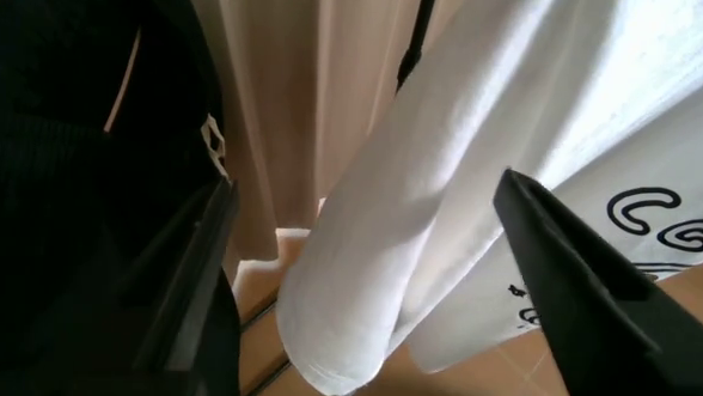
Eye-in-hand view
The estimated depth of the spot at (275, 263) from the camera is 1.273 meters.
The z-distance from the camera to the spot at (254, 192) is 0.911 meters.
Looking through the camera, the spot at (483, 394) is about 1.114 meters away.
The estimated depth of the spot at (474, 394) from the camera is 1.112 meters.
From where the picture was taken, the spot at (521, 359) is about 1.186 meters away.
The camera sees the spot at (514, 357) at a depth of 1.189 meters.
Relative to the camera, the spot at (254, 395) sits at a depth of 1.040 meters.
The spot at (514, 357) and the spot at (521, 359) sit about 0.022 meters from each other.
